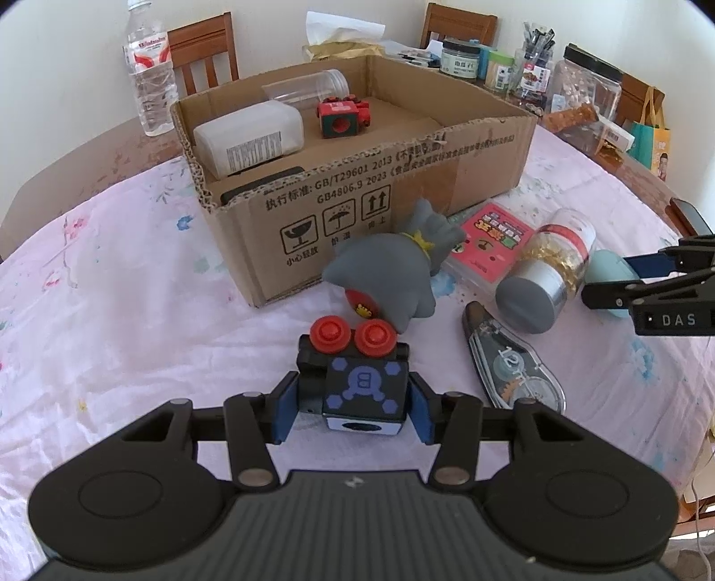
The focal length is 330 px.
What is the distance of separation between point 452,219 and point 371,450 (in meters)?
0.175

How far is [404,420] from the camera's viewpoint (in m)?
0.127

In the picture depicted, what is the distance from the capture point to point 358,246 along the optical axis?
0.164m

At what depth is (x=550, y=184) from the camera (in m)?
0.283

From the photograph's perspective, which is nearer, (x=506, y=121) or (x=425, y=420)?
(x=425, y=420)

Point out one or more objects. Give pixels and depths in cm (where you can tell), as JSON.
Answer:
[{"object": "correction tape dispenser", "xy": [514, 371], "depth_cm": 15.6}, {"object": "pink card pack", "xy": [492, 242], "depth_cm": 21.4}, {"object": "white container", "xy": [250, 136], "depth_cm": 23.5}, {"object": "red toy car", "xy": [342, 116], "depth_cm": 27.8}, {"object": "grey plush toy", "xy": [389, 273], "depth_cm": 15.9}, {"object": "water bottle", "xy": [150, 67]}]

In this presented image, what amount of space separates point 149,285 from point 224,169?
0.109 meters

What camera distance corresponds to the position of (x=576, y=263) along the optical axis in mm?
163

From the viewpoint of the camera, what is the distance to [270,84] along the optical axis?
28.5 cm

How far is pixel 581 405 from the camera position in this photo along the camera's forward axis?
5.97 inches

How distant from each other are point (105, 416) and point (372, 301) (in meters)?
0.164

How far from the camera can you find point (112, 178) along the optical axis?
0.309m

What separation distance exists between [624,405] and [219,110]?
437 millimetres

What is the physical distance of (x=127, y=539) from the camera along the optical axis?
0.035m

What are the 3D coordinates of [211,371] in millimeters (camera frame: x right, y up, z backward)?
(-77, -38, -166)

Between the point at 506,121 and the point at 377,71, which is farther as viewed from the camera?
the point at 377,71

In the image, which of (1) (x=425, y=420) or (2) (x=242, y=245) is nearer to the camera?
(1) (x=425, y=420)

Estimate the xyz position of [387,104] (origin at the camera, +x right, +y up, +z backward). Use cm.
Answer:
(4.1, 23.7, -35.3)
